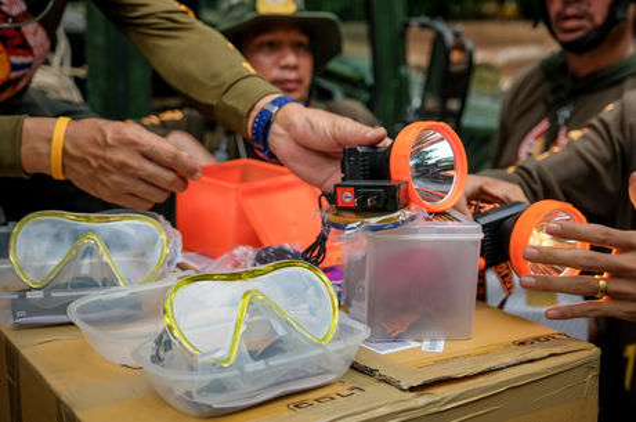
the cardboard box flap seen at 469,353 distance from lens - 898 mm
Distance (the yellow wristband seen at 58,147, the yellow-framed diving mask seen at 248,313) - 334 mm
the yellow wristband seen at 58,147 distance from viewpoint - 1031 mm
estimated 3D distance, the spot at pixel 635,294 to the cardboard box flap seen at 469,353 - 185 mm
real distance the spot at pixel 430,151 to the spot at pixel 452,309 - 150 mm
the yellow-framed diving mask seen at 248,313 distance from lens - 822 mm
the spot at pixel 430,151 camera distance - 938 mm
